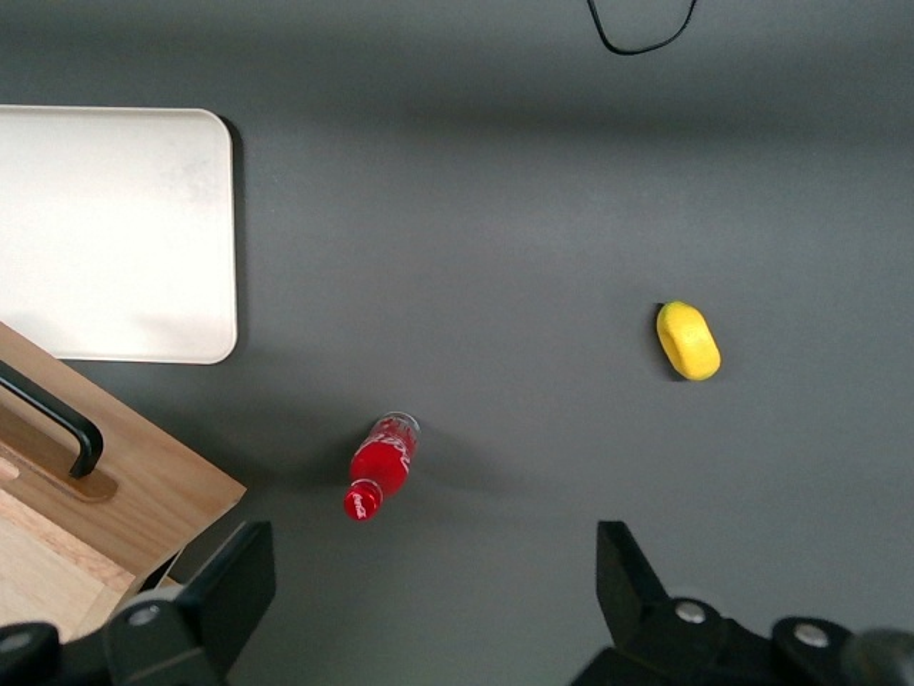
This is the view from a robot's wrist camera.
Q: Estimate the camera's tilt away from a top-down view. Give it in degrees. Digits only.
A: 8
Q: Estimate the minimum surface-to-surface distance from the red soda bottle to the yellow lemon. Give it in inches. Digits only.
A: 10.5
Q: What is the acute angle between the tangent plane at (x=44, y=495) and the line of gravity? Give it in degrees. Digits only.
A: 3
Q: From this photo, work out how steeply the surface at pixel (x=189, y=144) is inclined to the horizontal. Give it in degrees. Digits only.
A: 1
